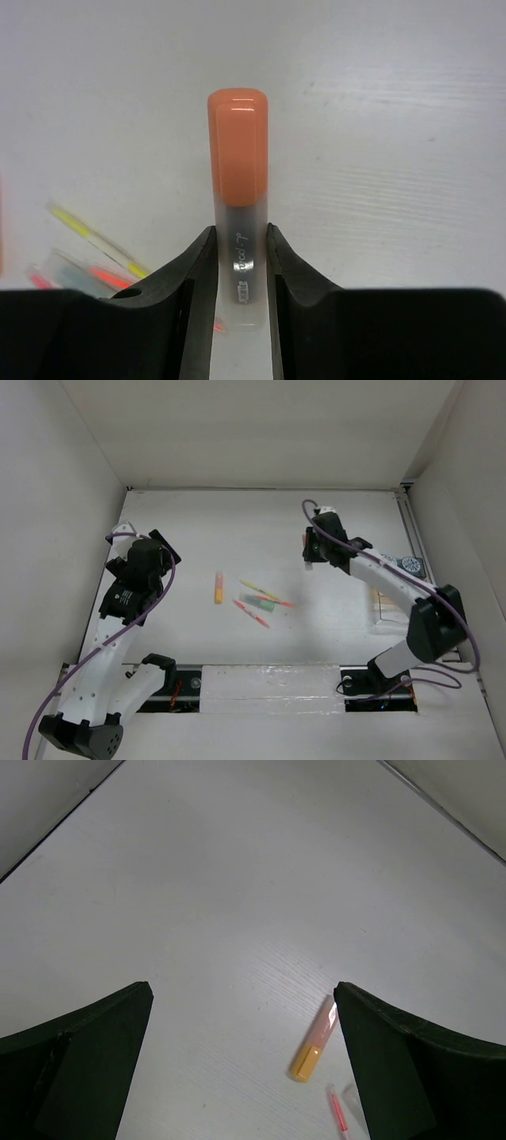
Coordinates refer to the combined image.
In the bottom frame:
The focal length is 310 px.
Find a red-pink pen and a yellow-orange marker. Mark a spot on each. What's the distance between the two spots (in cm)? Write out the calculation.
Red-pink pen: at (338, 1120), depth ≈ 38.3 cm
Yellow-orange marker: at (315, 1038), depth ≈ 39.1 cm
Gap in the image plane ≈ 10.5 cm
Depth gap = 39.1 - 38.3 = 0.8 cm
Total distance = √(gap in the image plane² + depth gap²) = √(10.5² + 0.8²) = 10.5 cm
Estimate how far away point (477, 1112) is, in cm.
6.0
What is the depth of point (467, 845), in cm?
53.0
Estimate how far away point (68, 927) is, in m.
0.347
